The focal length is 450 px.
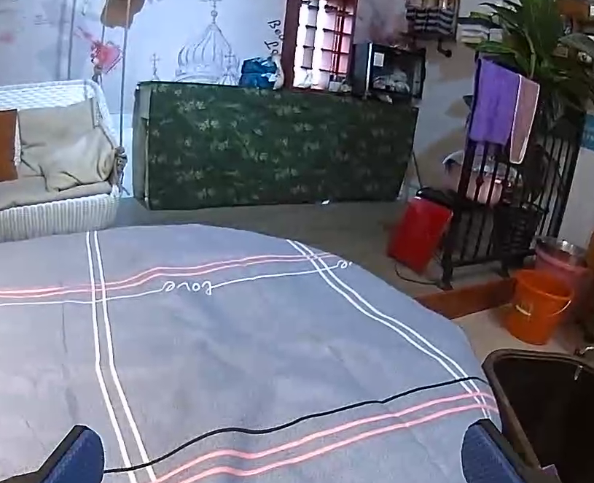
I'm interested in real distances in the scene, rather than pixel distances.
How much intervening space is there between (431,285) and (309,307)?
149.1cm

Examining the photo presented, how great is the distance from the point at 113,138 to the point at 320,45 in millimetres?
1947

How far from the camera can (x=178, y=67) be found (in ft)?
8.91

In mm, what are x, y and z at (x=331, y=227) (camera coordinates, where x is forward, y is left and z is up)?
(2541, -198, 82)

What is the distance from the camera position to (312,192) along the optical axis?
2956mm

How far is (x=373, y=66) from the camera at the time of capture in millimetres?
3022

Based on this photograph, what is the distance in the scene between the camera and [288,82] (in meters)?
3.03

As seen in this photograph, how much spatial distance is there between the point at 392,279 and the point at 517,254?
78.7 centimetres

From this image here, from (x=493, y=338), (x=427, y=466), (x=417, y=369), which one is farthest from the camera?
(x=493, y=338)

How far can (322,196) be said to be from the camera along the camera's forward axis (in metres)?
3.00

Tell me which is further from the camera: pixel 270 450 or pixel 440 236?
pixel 440 236

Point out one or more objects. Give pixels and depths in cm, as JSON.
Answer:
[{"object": "treatment bed", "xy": [107, 363], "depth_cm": 37.7}]

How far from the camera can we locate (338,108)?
2.88 metres

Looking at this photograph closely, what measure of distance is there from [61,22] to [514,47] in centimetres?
263.7

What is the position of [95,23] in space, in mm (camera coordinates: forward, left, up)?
(2334, 1215, 1386)

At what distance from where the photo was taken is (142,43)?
2536mm

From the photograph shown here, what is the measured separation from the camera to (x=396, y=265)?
207.0 cm

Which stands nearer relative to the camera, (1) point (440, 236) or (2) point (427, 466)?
(2) point (427, 466)
